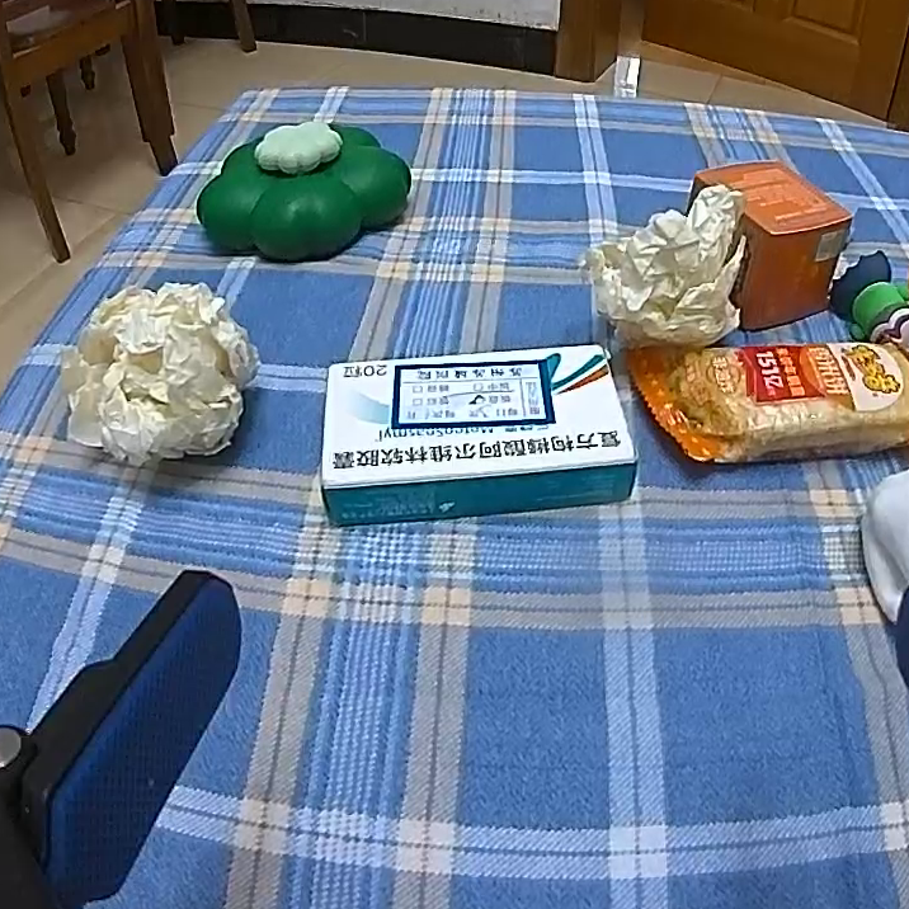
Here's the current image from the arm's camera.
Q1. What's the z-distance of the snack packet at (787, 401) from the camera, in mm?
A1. 238 mm

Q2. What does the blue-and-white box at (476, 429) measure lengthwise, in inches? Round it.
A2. 3 in

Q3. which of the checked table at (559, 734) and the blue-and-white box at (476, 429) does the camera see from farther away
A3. the blue-and-white box

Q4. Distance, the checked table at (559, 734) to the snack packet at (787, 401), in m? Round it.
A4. 0.12 m

